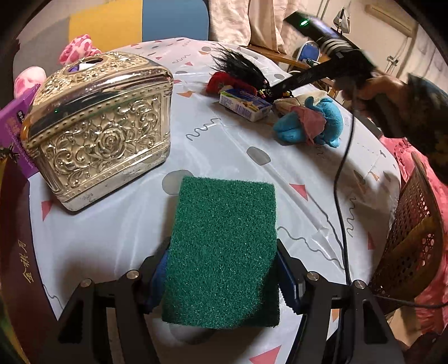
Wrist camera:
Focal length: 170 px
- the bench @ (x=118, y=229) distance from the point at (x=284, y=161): 198 millimetres
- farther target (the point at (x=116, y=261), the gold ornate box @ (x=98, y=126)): the point at (x=116, y=261)
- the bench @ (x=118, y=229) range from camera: 119 millimetres
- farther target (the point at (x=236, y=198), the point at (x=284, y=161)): the point at (x=284, y=161)
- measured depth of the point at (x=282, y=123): 223 millimetres
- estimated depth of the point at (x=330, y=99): 230 millimetres
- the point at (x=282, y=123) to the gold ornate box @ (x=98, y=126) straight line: 226 millimetres
